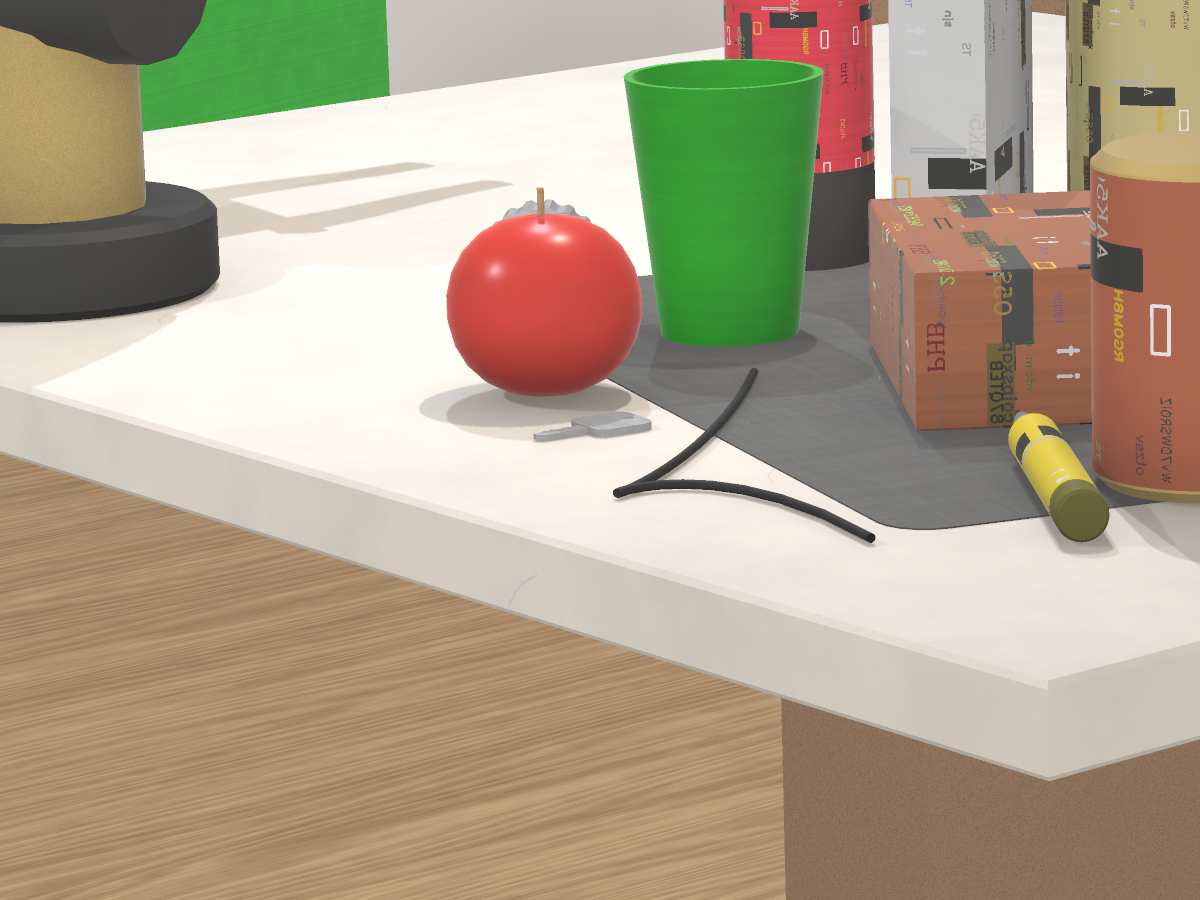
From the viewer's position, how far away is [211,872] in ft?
13.835

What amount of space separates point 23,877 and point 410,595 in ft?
3.244

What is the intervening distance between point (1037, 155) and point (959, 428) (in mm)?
562

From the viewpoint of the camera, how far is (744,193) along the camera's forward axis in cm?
176.4

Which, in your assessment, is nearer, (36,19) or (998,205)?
(998,205)

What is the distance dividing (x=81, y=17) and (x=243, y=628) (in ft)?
10.483

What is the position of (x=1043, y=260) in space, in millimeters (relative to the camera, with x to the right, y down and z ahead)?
(153, -65, 1639)

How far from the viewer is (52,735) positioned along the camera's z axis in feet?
15.265

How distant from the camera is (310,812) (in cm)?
438.1

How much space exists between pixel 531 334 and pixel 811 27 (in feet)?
0.925

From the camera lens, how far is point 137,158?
6.270 ft

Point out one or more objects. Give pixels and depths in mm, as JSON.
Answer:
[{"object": "marker", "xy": [1058, 477], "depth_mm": 1496}]

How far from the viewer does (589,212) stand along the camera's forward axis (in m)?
2.071

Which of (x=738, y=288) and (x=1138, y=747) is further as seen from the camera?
(x=738, y=288)

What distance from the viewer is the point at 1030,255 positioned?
5.408ft

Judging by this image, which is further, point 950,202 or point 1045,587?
point 950,202

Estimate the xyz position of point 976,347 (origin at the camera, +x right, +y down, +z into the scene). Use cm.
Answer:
(12.9, -3.5, 163.0)

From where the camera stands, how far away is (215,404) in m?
1.715
